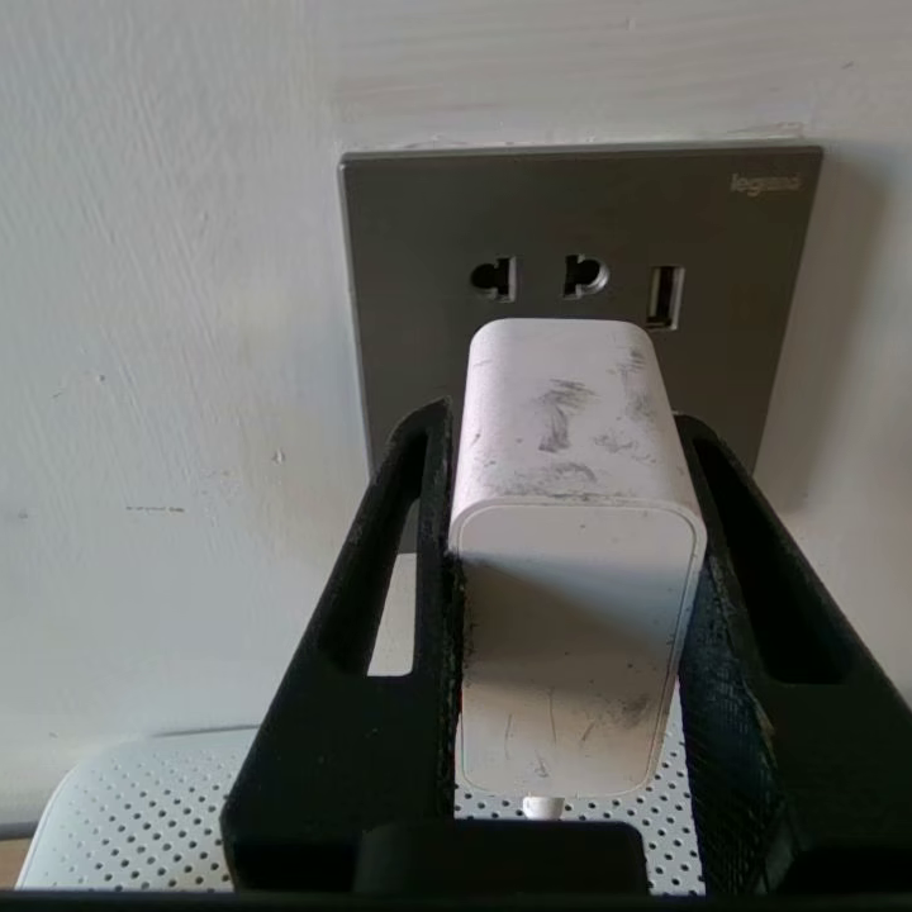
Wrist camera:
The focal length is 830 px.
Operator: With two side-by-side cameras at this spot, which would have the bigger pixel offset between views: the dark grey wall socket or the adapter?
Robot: the adapter
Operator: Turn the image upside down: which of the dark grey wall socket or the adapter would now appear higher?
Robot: the adapter
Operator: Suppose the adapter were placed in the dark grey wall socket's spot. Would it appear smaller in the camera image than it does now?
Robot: yes
